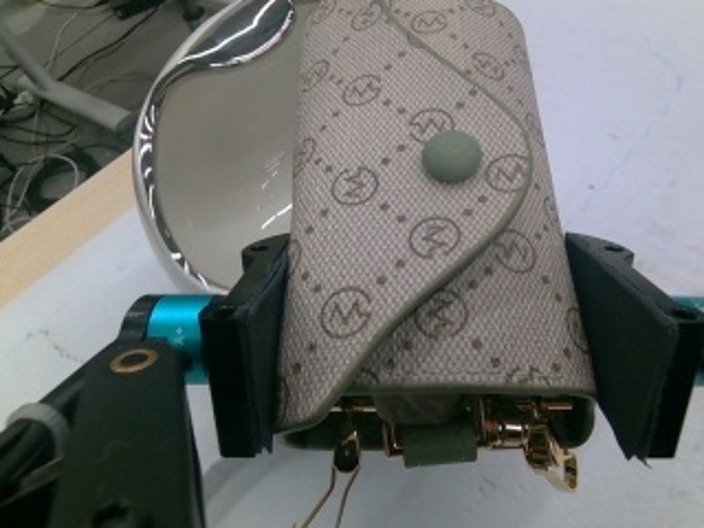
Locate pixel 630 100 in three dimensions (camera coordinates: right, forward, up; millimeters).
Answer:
(156, 254, 92)

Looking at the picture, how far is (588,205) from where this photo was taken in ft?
0.733

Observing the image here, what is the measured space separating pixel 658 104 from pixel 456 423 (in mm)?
256

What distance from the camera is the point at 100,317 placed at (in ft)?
0.820

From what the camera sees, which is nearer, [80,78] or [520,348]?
[520,348]

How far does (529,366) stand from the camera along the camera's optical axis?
6.9cm

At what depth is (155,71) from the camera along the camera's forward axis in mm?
1520

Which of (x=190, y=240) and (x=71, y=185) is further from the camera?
(x=71, y=185)

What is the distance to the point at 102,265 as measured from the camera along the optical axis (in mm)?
269

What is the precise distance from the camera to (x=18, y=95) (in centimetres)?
153.7

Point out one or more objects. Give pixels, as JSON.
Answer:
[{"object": "bowl", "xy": [216, 166]}, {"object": "wallet", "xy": [419, 210]}]

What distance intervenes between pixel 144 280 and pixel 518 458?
0.199 metres

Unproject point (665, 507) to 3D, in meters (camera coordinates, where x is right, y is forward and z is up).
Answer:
(0.107, 0.154, -0.083)

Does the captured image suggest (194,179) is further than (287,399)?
Yes

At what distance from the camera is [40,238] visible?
0.315 meters

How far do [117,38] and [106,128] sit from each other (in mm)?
509

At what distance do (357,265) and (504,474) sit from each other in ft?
0.446

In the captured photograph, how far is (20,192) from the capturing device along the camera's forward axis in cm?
130.6
